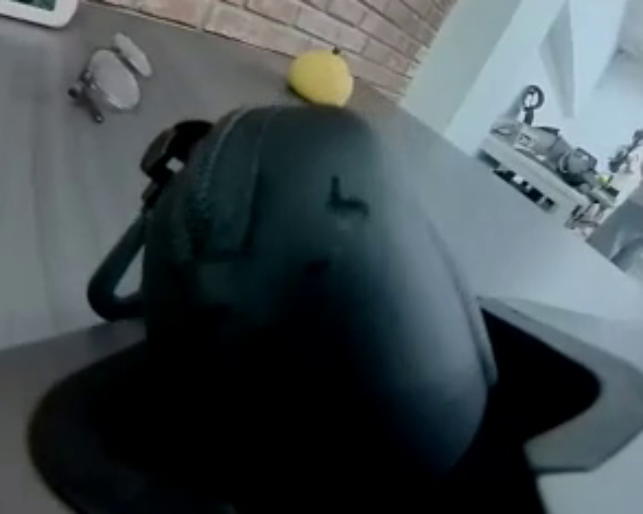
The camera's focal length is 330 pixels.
1. what is the distance from camera to the point at (521, 29) minus the distance to the point at (88, 156)
Report lengths in centimeters.
57.0
2. what is the distance from camera to the point at (604, 95) minus the distance to the point at (256, 33)
Report lengths in centimeters.
294.1
3. what is the distance from camera to the point at (453, 169) minus the distance to the point at (121, 7)
Report lengths in centimeters.
17.1
4. What's the depth of the point at (460, 40) in this frame, in centimeters?
78.3
5. What is the direct line distance between the point at (88, 156) and the point at (460, 40), in centimeters?
101.3
